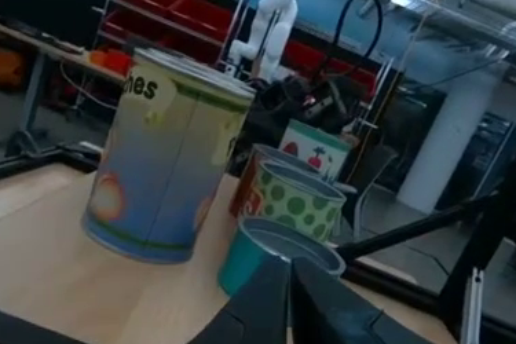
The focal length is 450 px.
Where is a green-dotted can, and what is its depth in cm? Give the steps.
Position in the image: (293, 198)
Opposite edges: (253, 186), (338, 215)
Span in the image = √((338 - 253)² + (215 - 186)²) = 90 px
Physical span ≈ 5.8 cm
Depth = focal length × physical span / span in the image = 450 × 5.8 / 90 = 29.0 cm
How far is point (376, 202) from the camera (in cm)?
394.7
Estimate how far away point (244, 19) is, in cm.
342.6
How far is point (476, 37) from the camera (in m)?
3.971
